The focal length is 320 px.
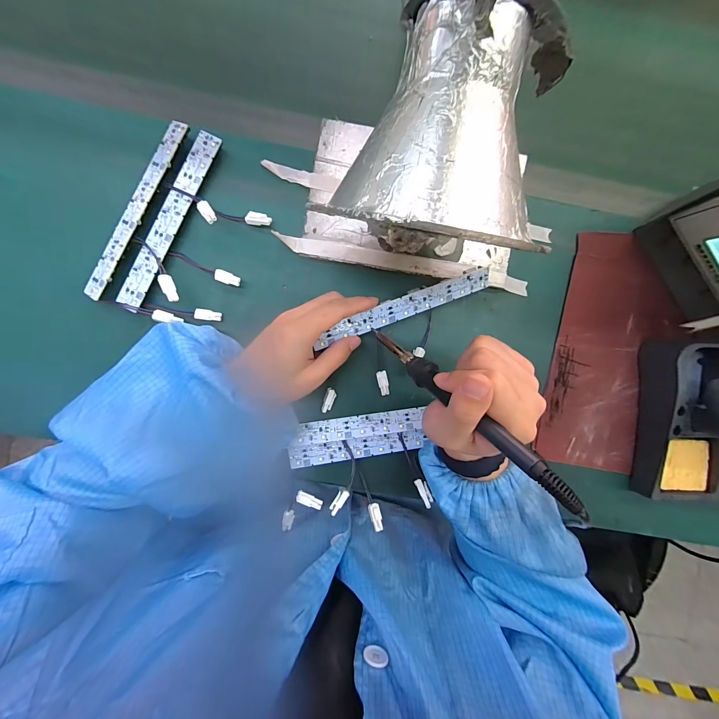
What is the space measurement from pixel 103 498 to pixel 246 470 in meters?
0.12

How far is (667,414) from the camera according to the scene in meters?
0.33

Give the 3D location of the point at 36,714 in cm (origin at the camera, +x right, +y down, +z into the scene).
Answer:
(-18.5, 20.3, 18.4)

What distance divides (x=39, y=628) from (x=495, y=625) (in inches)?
13.72

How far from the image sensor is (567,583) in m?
0.30

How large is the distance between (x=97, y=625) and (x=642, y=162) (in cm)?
100.8

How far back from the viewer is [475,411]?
0.20 m

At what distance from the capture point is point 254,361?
280 millimetres

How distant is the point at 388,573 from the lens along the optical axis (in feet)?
1.12

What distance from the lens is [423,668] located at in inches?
10.33

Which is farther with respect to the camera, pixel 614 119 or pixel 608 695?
pixel 614 119

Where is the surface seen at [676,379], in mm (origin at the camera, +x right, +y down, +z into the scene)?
(314, 20, 319)

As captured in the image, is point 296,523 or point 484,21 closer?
point 484,21

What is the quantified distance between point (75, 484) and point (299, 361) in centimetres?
22.2

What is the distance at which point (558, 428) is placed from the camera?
1.169 feet

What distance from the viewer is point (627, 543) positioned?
633 millimetres

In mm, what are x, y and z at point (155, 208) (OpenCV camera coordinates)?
(-202, -150, 320)

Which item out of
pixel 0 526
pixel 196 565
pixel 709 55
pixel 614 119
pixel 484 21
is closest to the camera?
pixel 484 21

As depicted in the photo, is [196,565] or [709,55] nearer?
[196,565]

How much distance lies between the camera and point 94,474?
0.915 ft

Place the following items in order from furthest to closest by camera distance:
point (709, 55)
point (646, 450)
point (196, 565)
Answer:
point (709, 55) > point (646, 450) > point (196, 565)

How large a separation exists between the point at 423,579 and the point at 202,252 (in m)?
0.42

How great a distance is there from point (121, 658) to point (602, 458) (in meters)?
0.47
